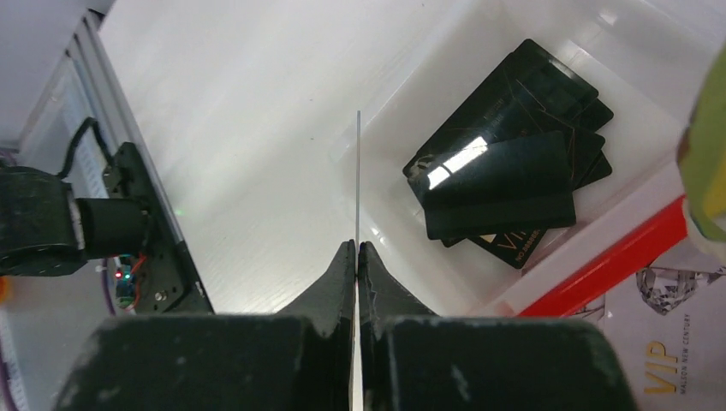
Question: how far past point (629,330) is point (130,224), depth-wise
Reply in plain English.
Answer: Roughly 18.9cm.

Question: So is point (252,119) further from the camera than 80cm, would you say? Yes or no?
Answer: No

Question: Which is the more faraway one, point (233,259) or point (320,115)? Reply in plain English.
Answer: point (233,259)

